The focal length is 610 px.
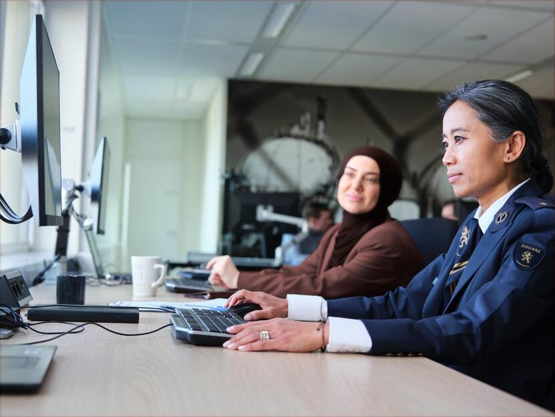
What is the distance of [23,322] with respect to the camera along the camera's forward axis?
1.10 meters

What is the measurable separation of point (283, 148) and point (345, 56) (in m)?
1.48

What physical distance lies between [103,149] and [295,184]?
4.64 metres

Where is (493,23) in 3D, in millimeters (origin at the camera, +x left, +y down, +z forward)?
(-1668, -1428, 4734)

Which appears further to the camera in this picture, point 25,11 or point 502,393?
point 25,11

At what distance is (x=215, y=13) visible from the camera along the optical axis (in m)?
4.66

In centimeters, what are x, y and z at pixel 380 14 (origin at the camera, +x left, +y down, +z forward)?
(-77, -145, 460)

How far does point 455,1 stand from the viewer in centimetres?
433

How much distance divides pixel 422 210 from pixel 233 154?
2256mm

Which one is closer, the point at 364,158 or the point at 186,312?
the point at 186,312

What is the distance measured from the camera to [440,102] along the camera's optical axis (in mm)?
1485

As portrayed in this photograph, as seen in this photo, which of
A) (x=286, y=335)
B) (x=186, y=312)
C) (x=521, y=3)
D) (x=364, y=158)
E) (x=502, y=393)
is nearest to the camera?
(x=502, y=393)

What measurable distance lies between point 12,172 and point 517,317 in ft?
9.73

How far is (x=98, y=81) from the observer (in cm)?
377

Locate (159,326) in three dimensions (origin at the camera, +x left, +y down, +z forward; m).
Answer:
(0.23, 0.23, 1.21)

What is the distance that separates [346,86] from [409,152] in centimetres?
104

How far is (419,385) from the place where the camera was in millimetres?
801

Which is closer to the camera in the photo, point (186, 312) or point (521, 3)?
point (186, 312)

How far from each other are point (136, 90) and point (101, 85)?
10.6ft

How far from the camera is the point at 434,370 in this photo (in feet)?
2.96

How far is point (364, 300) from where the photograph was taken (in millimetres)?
1510

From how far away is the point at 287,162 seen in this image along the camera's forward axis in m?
6.86

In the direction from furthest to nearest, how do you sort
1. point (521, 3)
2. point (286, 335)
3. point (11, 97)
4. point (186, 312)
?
1. point (521, 3)
2. point (11, 97)
3. point (186, 312)
4. point (286, 335)
